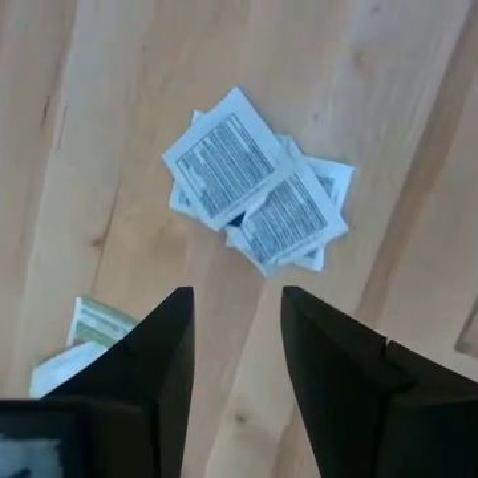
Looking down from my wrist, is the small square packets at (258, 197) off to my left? nope
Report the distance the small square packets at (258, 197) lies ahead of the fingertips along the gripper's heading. 9.9 cm
